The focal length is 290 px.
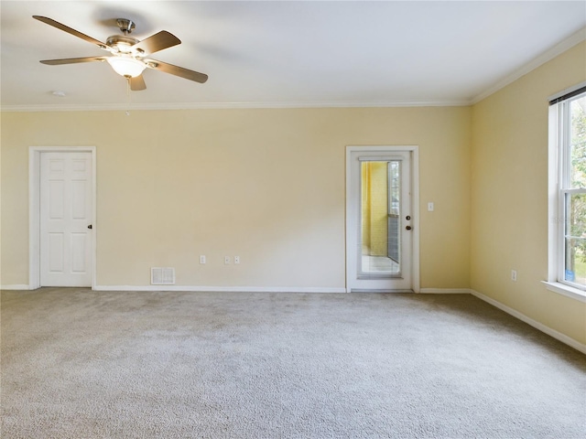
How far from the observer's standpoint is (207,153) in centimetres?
409

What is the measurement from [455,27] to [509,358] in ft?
8.60

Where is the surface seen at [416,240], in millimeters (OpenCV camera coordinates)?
(1708, 286, 4020)

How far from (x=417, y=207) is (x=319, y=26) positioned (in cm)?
268

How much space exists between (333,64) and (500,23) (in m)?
1.35

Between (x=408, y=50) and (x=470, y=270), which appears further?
(x=470, y=270)

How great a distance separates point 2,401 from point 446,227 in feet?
15.0

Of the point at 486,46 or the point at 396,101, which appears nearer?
the point at 486,46

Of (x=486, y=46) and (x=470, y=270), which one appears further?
(x=470, y=270)

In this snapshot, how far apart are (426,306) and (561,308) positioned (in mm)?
1218

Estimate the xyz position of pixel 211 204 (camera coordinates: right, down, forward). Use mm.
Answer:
(-1146, -214, 4098)

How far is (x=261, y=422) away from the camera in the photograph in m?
1.57

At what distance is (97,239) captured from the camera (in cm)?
413

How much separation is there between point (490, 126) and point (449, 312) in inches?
90.7

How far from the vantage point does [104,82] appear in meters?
3.32

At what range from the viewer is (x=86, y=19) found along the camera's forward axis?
7.12 feet

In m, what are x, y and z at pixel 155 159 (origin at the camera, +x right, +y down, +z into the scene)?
(-1.96, -0.85, 4.11)

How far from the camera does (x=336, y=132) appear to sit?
402 centimetres

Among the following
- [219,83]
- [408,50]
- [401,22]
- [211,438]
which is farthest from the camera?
[219,83]

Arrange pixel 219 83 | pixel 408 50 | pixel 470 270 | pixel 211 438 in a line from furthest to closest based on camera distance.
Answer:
pixel 470 270 > pixel 219 83 > pixel 408 50 > pixel 211 438

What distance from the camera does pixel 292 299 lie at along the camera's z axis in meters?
3.70

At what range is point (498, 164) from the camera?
3400 millimetres

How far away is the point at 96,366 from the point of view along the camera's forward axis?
83.9 inches
